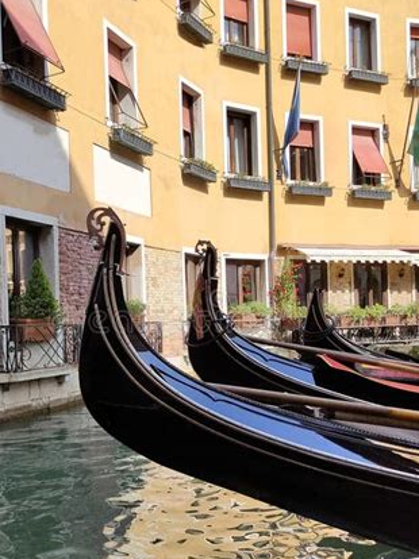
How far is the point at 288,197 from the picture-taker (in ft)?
33.6

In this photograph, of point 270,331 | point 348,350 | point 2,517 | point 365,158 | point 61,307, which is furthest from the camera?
point 365,158

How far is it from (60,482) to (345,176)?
8.11 metres

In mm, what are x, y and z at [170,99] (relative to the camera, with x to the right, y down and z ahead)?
(-440, -2038, 8287)

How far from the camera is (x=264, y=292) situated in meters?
9.97

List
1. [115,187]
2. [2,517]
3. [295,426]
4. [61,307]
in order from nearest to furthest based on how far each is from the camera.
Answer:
1. [295,426]
2. [2,517]
3. [61,307]
4. [115,187]

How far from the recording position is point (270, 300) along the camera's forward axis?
9.71m

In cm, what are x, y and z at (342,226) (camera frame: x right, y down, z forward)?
(192, -77, 1065)

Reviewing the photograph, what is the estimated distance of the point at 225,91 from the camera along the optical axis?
9.60 metres

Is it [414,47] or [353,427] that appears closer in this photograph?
[353,427]

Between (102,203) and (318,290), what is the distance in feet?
10.9

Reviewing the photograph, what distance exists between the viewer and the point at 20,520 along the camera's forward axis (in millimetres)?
2942

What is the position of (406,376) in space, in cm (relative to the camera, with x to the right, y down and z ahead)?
(108, 53, 402)

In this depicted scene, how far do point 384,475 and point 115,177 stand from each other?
542 cm

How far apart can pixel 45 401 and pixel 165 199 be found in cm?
318

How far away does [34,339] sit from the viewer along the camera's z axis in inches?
210

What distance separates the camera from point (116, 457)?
14.0 ft

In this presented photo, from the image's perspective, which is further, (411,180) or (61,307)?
(411,180)

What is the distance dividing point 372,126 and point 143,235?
5.04 m

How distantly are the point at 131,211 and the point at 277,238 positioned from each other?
129 inches

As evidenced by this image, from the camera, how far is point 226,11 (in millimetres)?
9855

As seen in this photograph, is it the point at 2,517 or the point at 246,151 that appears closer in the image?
the point at 2,517

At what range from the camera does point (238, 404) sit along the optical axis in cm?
238
